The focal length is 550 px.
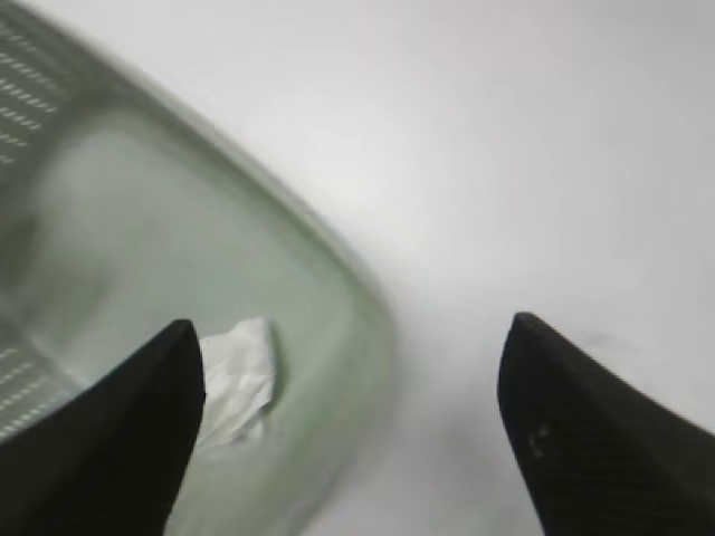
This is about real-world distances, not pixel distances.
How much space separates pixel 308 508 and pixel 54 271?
0.564 ft

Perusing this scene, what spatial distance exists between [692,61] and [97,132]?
284 millimetres

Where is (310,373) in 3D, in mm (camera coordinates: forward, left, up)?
(259, 24, -59)

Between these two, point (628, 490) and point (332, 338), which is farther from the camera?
point (332, 338)

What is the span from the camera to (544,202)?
252mm

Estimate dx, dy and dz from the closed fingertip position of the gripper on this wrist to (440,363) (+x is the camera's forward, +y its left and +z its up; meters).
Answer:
(0.133, -0.039, -0.028)

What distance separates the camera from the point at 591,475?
8.2 centimetres

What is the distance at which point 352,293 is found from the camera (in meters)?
0.26

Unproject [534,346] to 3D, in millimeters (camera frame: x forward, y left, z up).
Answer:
(102, -32, -18)

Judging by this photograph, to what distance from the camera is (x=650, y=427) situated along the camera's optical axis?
0.253 feet

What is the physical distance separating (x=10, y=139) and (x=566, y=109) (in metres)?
0.27

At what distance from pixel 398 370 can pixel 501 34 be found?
163 mm

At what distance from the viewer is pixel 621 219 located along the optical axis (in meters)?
0.25

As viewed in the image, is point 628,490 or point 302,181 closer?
point 628,490

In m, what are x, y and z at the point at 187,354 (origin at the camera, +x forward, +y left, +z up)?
(0.109, 0.034, -0.021)

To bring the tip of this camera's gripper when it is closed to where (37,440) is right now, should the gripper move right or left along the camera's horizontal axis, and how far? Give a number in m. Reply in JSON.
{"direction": "left", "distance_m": 0.043}

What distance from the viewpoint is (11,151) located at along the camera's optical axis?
276 mm

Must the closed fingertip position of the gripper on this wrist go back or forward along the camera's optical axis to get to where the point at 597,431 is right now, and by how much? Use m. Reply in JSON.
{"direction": "back", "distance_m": 0.041}

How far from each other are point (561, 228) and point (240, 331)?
15.7 cm

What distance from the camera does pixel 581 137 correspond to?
0.823 feet

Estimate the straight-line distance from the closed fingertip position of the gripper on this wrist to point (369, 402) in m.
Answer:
0.14

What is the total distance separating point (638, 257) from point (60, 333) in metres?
0.28

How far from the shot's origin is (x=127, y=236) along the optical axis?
10.82 inches

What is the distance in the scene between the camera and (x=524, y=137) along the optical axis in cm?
25.3
